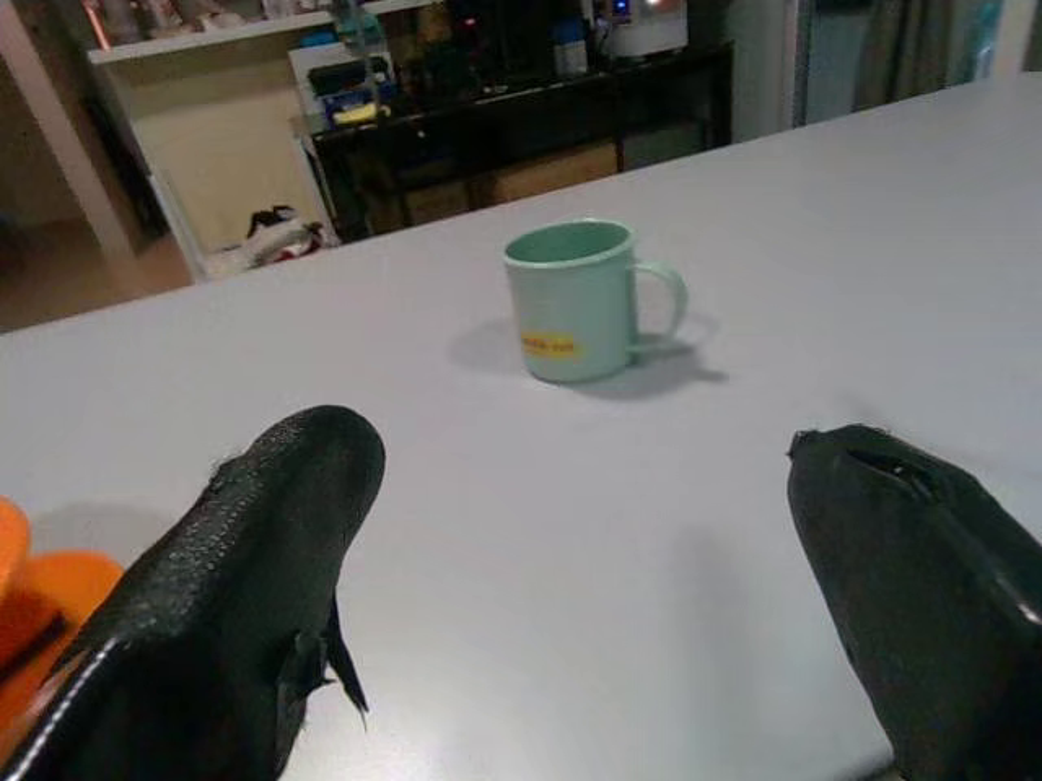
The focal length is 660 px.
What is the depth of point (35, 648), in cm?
25.1
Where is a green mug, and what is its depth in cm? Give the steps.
Position in the image: (572, 301)
Opposite edges: (516, 313), (682, 280)
Span in the image = sqrt((682 - 516)**2 + (313 - 280)**2) = 169 px
True span ~ 9.3 cm
Depth = focal length * true span / span in the image = 660 * 9.3 / 169 = 36.3 cm
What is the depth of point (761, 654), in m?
0.223
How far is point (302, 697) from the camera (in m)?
0.072
